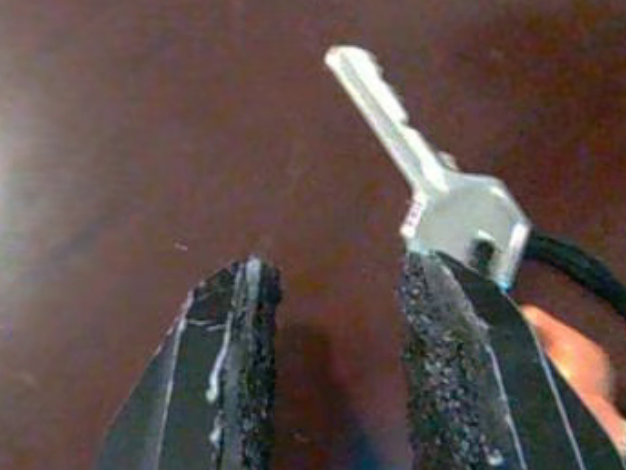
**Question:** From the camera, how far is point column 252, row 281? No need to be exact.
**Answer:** 10 centimetres

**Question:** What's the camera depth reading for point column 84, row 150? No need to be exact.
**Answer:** 14 centimetres

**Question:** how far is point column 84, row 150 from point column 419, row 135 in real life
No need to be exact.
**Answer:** 6 centimetres

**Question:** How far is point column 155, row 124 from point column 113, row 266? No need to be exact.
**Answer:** 3 centimetres

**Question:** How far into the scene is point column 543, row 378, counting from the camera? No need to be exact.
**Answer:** 8 centimetres

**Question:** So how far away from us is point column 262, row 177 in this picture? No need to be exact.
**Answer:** 14 centimetres

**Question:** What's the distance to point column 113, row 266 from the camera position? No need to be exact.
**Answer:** 13 centimetres

